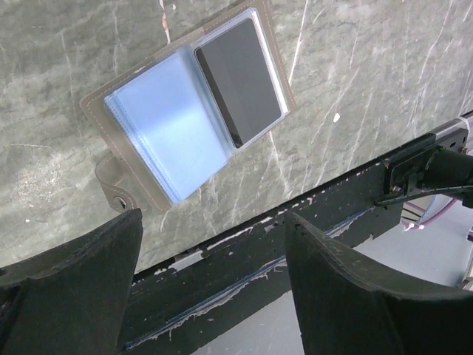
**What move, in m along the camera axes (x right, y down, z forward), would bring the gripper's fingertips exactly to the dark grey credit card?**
(0.011, -0.107, 0.087)

